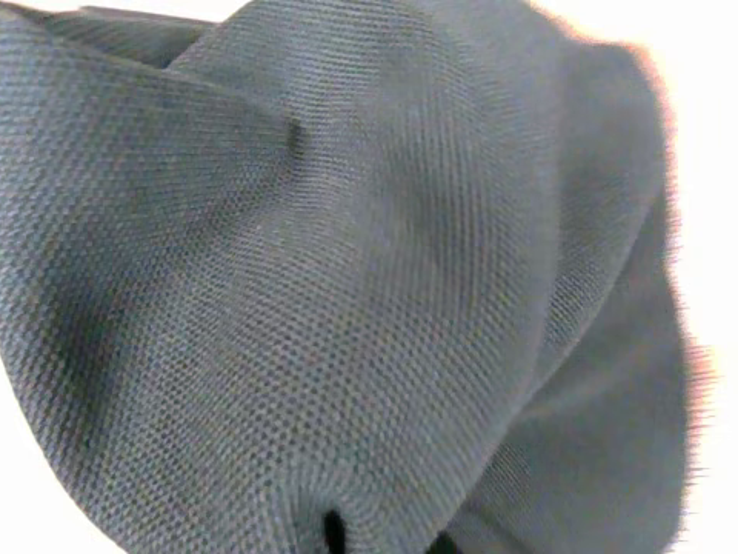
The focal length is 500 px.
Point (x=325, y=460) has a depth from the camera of 0.070 metres.
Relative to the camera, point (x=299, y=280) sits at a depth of 0.080 metres.
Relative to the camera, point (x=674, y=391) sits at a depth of 0.192 metres.
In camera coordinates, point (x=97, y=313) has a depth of 0.077 metres.
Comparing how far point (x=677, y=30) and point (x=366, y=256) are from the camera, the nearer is point (x=366, y=256).
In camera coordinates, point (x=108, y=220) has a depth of 0.076 metres.
